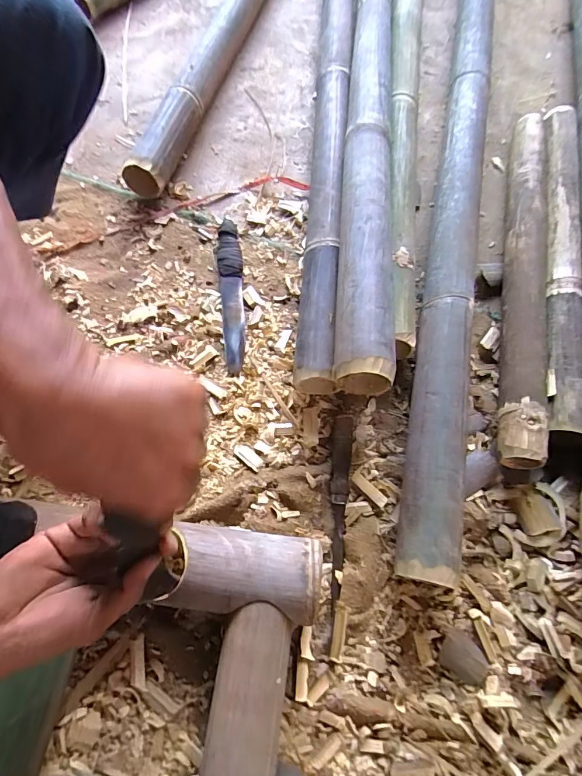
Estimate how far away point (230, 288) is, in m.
0.584
